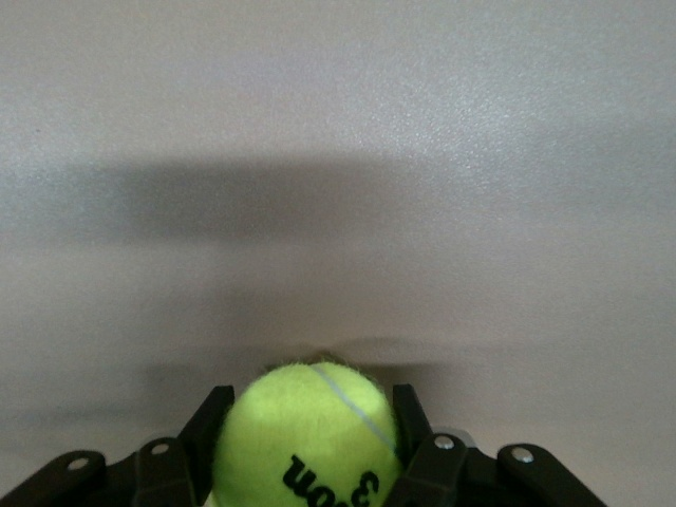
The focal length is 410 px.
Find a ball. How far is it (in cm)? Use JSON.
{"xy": [308, 438], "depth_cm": 11.5}
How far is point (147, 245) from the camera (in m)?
0.153
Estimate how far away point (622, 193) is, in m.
0.146
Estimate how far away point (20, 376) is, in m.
0.166
